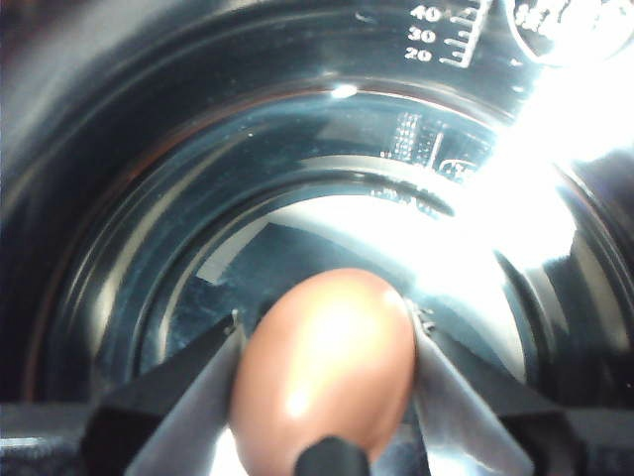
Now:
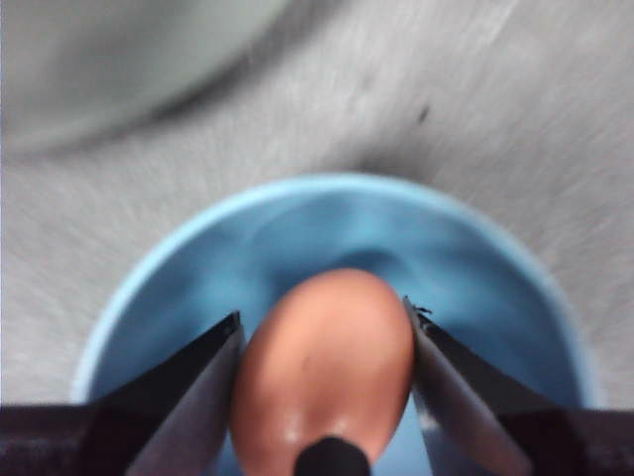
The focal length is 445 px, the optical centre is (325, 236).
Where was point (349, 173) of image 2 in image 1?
out of view
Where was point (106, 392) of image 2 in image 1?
on the gripper
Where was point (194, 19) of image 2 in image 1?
out of view
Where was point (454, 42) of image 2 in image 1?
out of view
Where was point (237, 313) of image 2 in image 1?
on the gripper
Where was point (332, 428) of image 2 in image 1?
moved
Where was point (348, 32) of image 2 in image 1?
out of view
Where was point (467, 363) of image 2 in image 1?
on the gripper
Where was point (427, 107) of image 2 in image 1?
out of view
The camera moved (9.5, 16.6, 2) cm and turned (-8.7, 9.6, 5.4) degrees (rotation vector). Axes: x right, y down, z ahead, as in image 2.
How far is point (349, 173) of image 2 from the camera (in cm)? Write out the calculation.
Same point in image 1: out of view, so can't triangulate
Estimated depth ≈ 16.2 cm
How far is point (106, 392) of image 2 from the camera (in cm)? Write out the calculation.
Same point in image 1: it moves with the camera, so can't triangulate
Estimated depth ≈ 10.4 cm
